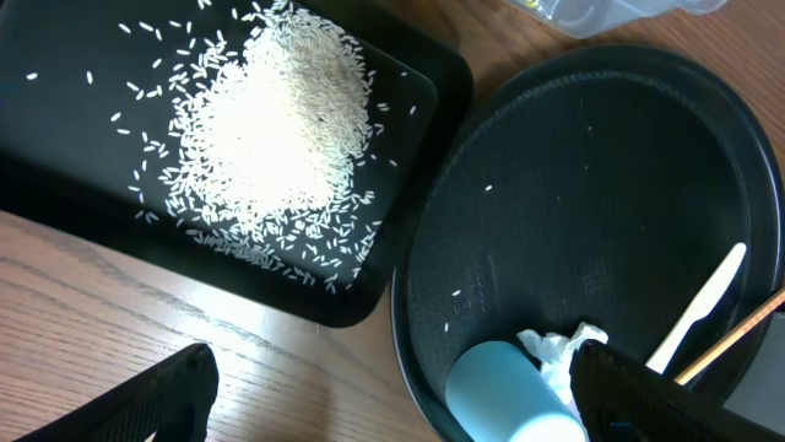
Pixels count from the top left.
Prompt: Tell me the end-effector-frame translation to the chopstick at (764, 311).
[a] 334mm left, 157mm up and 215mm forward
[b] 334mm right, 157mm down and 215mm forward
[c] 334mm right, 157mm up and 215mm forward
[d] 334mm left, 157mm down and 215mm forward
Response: [b]

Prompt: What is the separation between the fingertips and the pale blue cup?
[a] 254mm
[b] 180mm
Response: [b]

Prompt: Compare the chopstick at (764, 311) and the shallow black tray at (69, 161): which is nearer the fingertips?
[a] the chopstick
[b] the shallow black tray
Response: [b]

